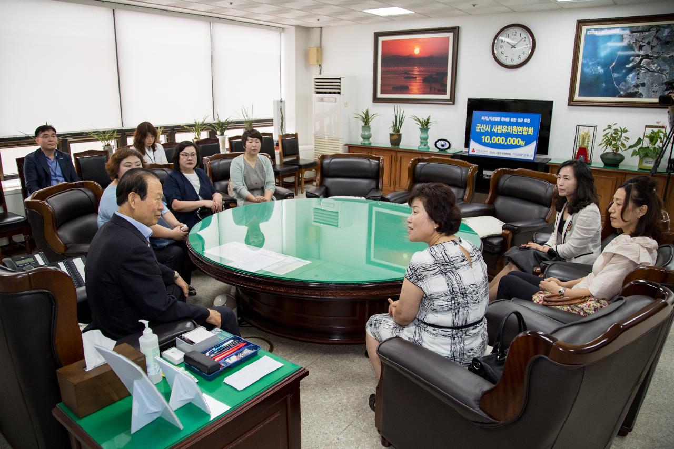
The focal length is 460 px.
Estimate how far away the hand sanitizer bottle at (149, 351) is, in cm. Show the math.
Opposite edges: (146, 320), (154, 384)
Real span ≈ 20.6 cm
Apparent span = √((154 - 146)² + (384 - 320)²) = 64 px
Distance from the camera = focal length · real span / apparent span = 460 · 20.6 / 64 = 148.1 cm
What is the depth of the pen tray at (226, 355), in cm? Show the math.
Opposite edges: (189, 370), (257, 345)
Real span ≈ 25.2 cm
Apparent span = √((257 - 189)² + (370 - 345)²) = 72 px
Distance from the camera = focal length · real span / apparent span = 460 · 25.2 / 72 = 161.0 cm
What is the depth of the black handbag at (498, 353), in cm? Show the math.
Opposite edges: (519, 311), (481, 377)
Real span ≈ 28.0 cm
Apparent span = √((519 - 481)² + (377 - 311)²) = 76 px
Distance from the camera = focal length · real span / apparent span = 460 · 28.0 / 76 = 169.5 cm
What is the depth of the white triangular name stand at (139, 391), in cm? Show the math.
Opposite edges: (96, 345), (133, 433)
Real span ≈ 26.7 cm
Apparent span = √((133 - 96)² + (433 - 345)²) = 95 px
Distance from the camera = focal length · real span / apparent span = 460 · 26.7 / 95 = 129.3 cm
